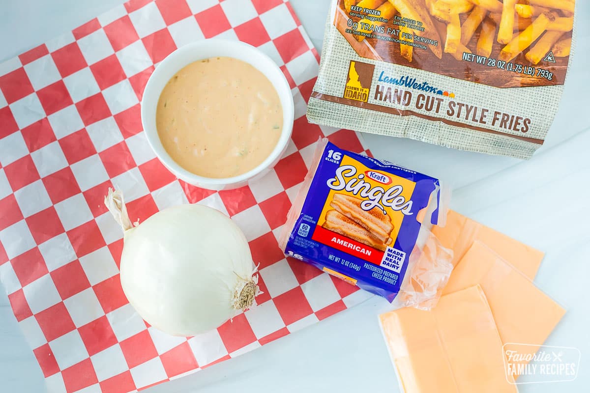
depth from camera for the clear plastic cheese wrapper at [371, 226]
Answer in a sentence.
That's 0.415 m.
Compute the norm of the vector from point [442, 65] to the clear plastic cheese wrapper at [371, 226]. Tell me briefly.
Somewhere around 0.132 m.
At what distance from the camera does the orange american cheese slice at [507, 297] appear? Tell me briefly.
0.451 m or so.
Q: distance between the white onion at [185, 266] and point [239, 105]? Answer in a sentence.
It comes to 0.121 m.
Give me the depth of the white onion. Tell me briefly.
Estimated at 0.379 m.
Find the distance between the white ceramic bowl and the camera. Answer in a sentence.
It's roughly 0.407 m from the lens.
